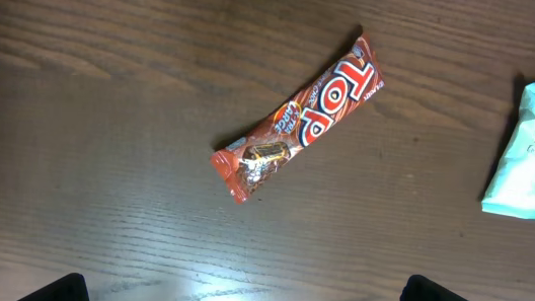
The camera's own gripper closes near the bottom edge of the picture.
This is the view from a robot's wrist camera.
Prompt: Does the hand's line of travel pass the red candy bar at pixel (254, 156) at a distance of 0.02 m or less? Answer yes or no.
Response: No.

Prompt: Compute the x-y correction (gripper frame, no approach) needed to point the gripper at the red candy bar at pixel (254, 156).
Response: The gripper should go 0.010 m right and 0.036 m down.

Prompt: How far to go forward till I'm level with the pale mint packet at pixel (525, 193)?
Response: Roughly 0.222 m ahead of the tips.

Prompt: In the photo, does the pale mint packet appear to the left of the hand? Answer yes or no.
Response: No.

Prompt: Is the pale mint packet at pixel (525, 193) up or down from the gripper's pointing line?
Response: You'd move down.

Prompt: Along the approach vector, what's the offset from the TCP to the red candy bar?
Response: Approx. 0.190 m.

